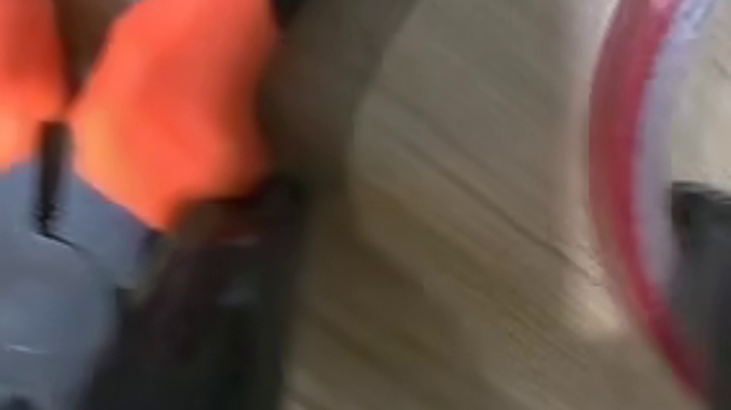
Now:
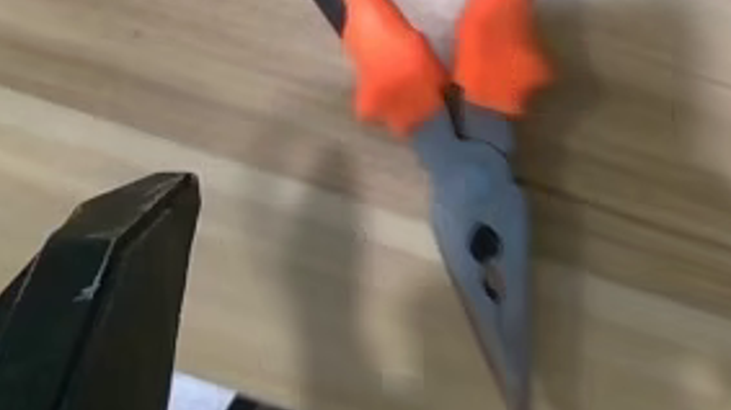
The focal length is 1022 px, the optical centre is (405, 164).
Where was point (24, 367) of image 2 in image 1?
on the gripper
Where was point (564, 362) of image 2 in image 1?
out of view
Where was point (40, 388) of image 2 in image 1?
on the gripper
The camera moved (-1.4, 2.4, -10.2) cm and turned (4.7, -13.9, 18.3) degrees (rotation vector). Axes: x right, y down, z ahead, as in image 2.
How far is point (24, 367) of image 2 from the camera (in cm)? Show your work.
Match in image 1: it moves with the camera, so can't triangulate
Estimated depth ≈ 8.5 cm
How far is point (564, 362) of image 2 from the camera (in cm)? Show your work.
Match in image 1: out of view, so can't triangulate
Estimated depth ≈ 24.1 cm
